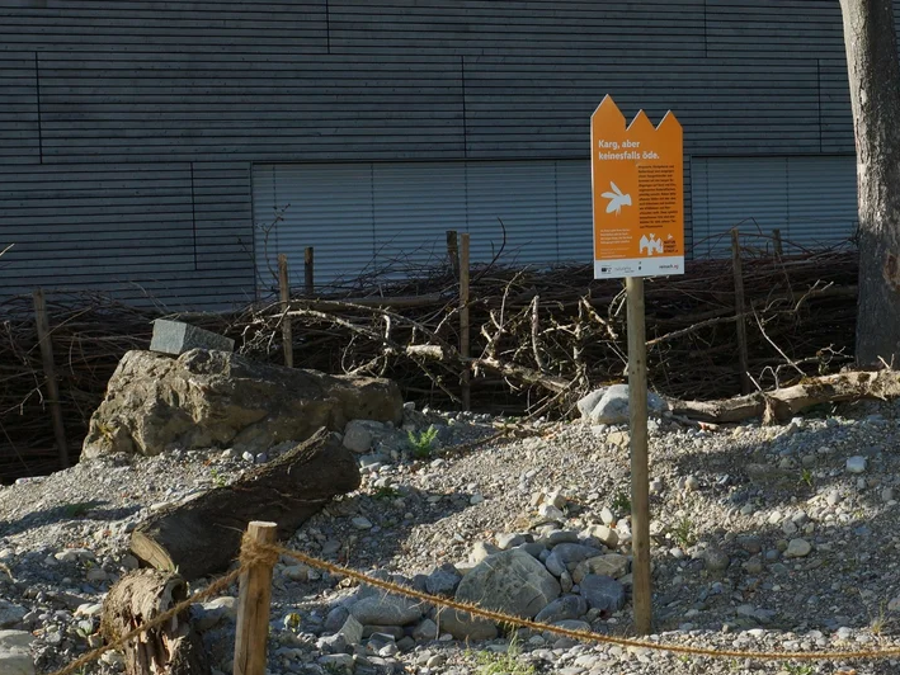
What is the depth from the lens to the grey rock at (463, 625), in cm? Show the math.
Edges: (435, 618), (498, 634)
Actual size parallel to the image plane ≈ 29.7 cm
Size in the image = √((498 - 435)² + (634 - 618)²) = 65 px
Focal length ≈ 1400 px
Distance from the camera = focal length · actual size / size in the image = 1400 · 29.7 / 65 = 639.7 cm
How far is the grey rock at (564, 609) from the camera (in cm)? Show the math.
Edges: (535, 617), (588, 608)
Actual size parallel to the image plane ≈ 25.2 cm
Size in the image = √((588 - 535)² + (617 - 608)²) = 54 px
Distance from the camera = focal length · actual size / size in the image = 1400 · 25.2 / 54 = 653.3 cm
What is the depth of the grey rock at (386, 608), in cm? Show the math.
Edges: (347, 608), (425, 609)
Actual size parallel to the image plane ≈ 36.0 cm
Size in the image = √((425 - 347)² + (609 - 608)²) = 78 px
Distance from the camera = focal length · actual size / size in the image = 1400 · 36.0 / 78 = 646.2 cm
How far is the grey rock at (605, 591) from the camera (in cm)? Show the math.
Edges: (579, 593), (626, 593)
Actual size parallel to the image plane ≈ 22.1 cm
Size in the image = 626 - 579 = 47 px
Distance from the camera = focal length · actual size / size in the image = 1400 · 22.1 / 47 = 658.3 cm
